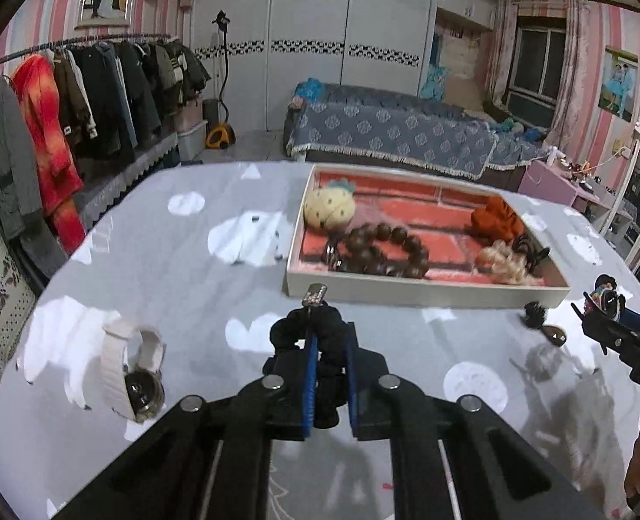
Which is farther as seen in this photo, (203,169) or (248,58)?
(248,58)

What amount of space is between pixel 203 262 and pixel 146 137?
168.4 centimetres

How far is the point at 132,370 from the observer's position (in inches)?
6.51

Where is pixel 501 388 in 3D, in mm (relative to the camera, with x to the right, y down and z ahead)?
(151, 109, 167)

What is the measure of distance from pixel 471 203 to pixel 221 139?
114.95 inches

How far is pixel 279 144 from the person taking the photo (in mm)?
2809

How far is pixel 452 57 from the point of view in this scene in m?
2.47

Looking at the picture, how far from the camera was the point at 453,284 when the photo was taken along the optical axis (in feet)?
0.71

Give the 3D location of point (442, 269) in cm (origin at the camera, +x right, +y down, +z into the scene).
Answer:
(13.6, 1.0, 27.7)

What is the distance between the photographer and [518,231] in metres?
0.30

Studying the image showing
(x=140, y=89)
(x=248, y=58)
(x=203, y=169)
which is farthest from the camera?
(x=248, y=58)

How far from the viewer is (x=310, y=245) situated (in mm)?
296

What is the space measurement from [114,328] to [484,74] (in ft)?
13.99

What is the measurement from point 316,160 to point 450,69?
288.8 cm

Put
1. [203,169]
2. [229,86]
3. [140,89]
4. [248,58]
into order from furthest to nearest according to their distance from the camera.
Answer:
1. [229,86]
2. [248,58]
3. [140,89]
4. [203,169]

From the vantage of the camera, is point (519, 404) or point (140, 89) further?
point (140, 89)

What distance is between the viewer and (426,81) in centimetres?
270.8

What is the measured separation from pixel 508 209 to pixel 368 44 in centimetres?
331.7

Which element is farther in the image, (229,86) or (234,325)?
(229,86)

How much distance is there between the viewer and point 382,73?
2690mm

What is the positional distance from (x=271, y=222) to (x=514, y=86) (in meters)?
3.86

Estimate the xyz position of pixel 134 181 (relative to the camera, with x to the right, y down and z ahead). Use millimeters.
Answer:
(-1296, -545, 1477)

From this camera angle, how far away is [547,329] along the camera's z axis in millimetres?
204
